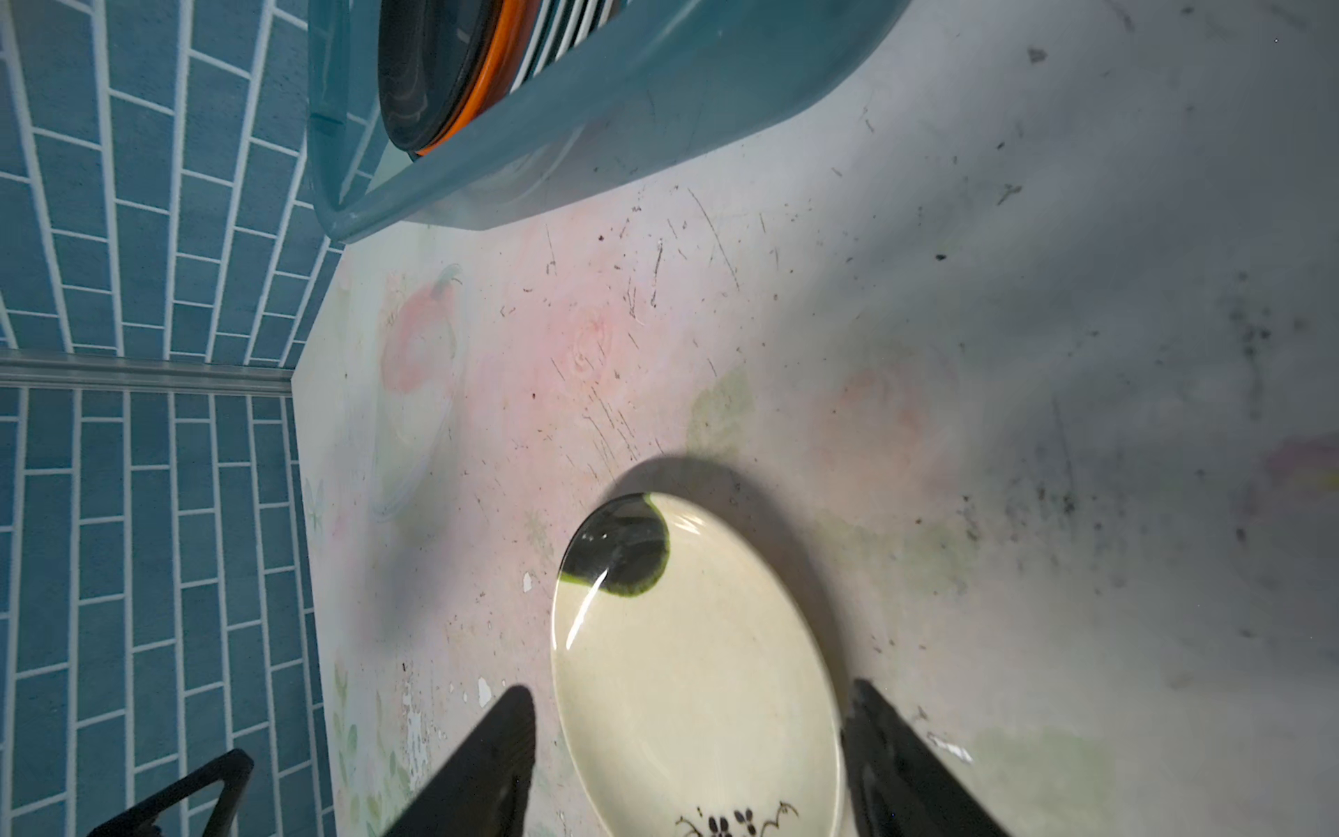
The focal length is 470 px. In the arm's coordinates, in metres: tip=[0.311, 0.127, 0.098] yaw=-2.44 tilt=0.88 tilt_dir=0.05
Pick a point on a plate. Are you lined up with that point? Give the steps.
Plate: pixel (690, 675)
Where the gripper would land if it went straight down: (852, 602)
Error right in the image: about -0.068 m
Error up in the image: about -0.043 m
Image right, in the arm's axes = (cos(yaw), sin(yaw)) = (cos(-2.44), sin(-2.44)) = (-0.764, -0.645)
Image up, in the arm's axes = (-sin(yaw), cos(yaw)) = (0.645, -0.764)
Move = error right * image right + error up * image up = -0.068 * (-0.764, -0.645) + (-0.043) * (0.645, -0.764) = (0.024, 0.077) m
Target = tip + move = (0.311, 0.127) + (0.024, 0.077) = (0.335, 0.204) m
Distance to move = sqrt(0.024^2 + 0.077^2) = 0.081 m
Lined up (within 0.02 m)? 0.081 >= 0.02, so no
